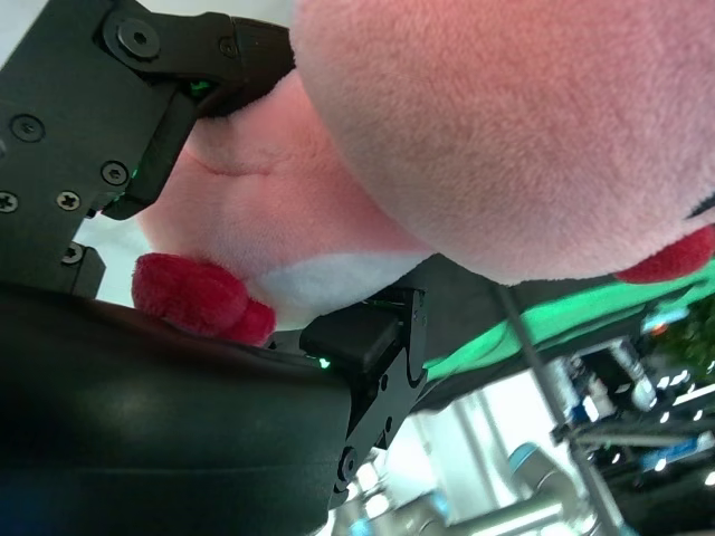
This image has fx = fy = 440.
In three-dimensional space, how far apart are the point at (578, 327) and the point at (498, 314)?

It's about 26.9 cm.

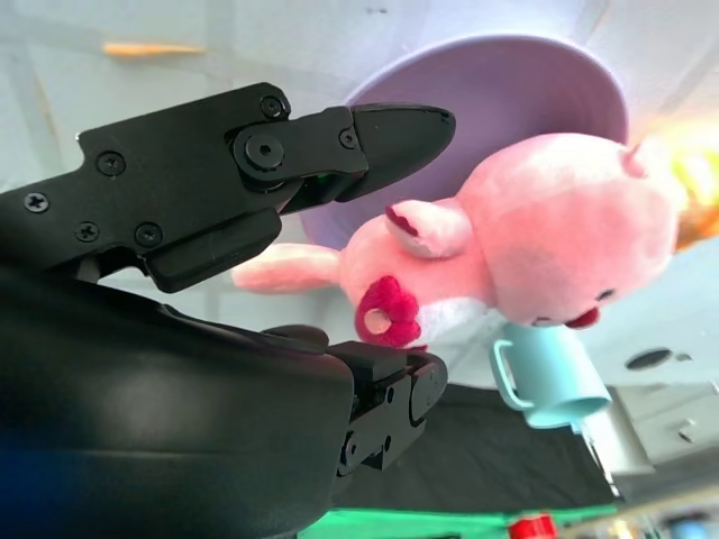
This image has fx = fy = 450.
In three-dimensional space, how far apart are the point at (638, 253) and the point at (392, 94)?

It's about 13.8 cm.

